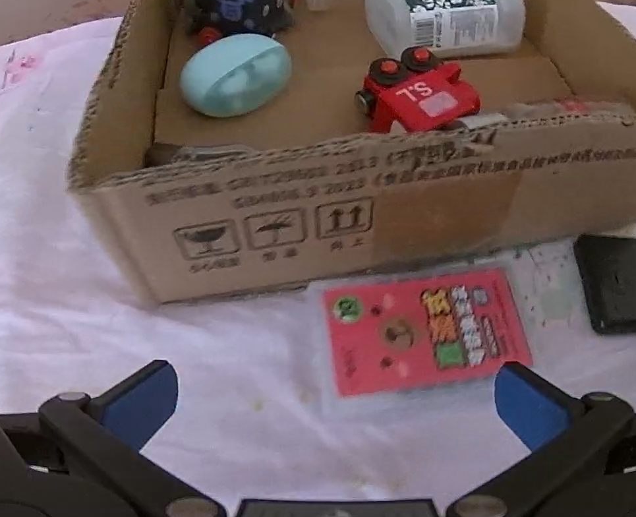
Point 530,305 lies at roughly 0.20 meters from the camera.
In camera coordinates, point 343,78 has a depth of 0.26 meters.
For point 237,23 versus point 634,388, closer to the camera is point 634,388.
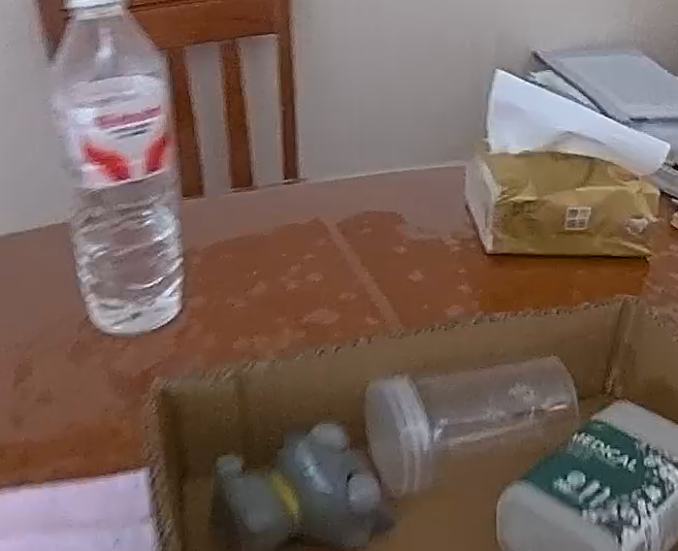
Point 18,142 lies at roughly 1.17 meters from the camera.
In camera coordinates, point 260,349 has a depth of 0.46 meters.
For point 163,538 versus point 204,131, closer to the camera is point 163,538.
